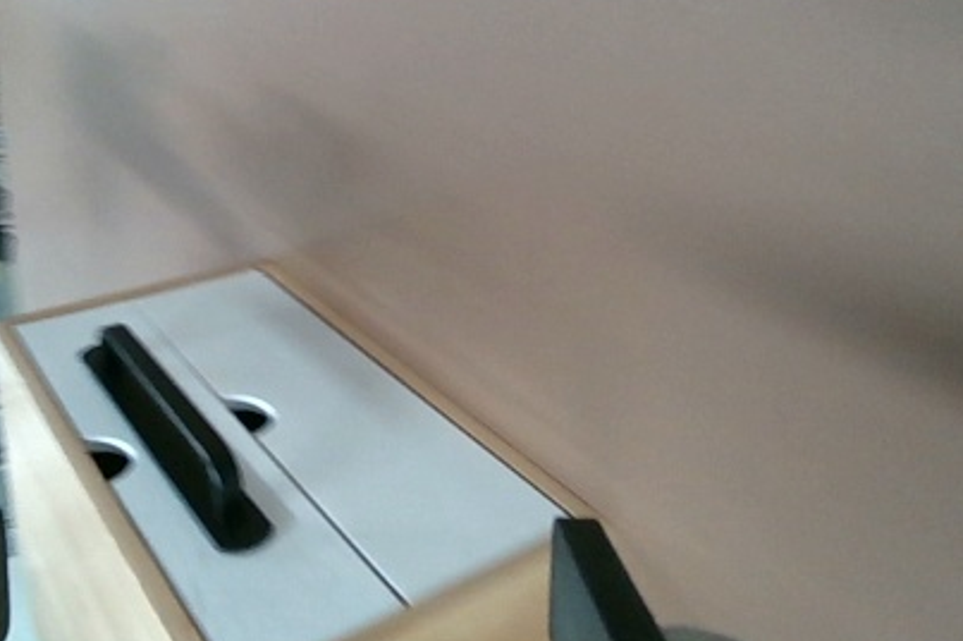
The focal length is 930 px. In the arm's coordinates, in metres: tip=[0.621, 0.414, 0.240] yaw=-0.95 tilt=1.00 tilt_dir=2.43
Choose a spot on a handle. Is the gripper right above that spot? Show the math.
Handle: at (168, 422)
Spot straight below the gripper: (940, 246)
Error right in the picture ≈ -0.279 m
Error up in the picture ≈ -0.150 m
Picture right, in the arm's axes = (cos(yaw), sin(yaw)) = (cos(-0.95), sin(-0.95)) = (0.582, -0.813)
Picture up, in the arm's axes = (-sin(yaw), cos(yaw)) = (0.813, 0.582)
Move = error right · picture right + error up · picture up = -0.279 · (0.582, -0.813) + (-0.150) · (0.813, 0.582) = (-0.284, 0.140) m
Goal = tip + move = (0.621, 0.414) + (-0.284, 0.140) = (0.337, 0.554) m
Distance to move = √((-0.284)² + 0.140²) = 0.317 m
Lined up (within 0.02 m)? 0.317 ≥ 0.02, so no
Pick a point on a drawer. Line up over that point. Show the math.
Drawer: at (381, 623)
Spot straight below the gripper: (940, 246)
Error right in the picture ≈ -0.127 m
Error up in the picture ≈ -0.176 m
Picture right, in the arm's axes = (cos(yaw), sin(yaw)) = (cos(-0.95), sin(-0.95)) = (0.582, -0.813)
Picture up, in the arm's axes = (-sin(yaw), cos(yaw)) = (0.813, 0.582)
Move = error right · picture right + error up · picture up = -0.127 · (0.582, -0.813) + (-0.176) · (0.813, 0.582) = (-0.217, 0.001) m
Goal = tip + move = (0.621, 0.414) + (-0.217, 0.001) = (0.404, 0.415) m
Distance to move = √((-0.217)² + 0.001²) = 0.217 m
Lined up to begin with (within 0.02 m)? 0.217 ≥ 0.02, so no
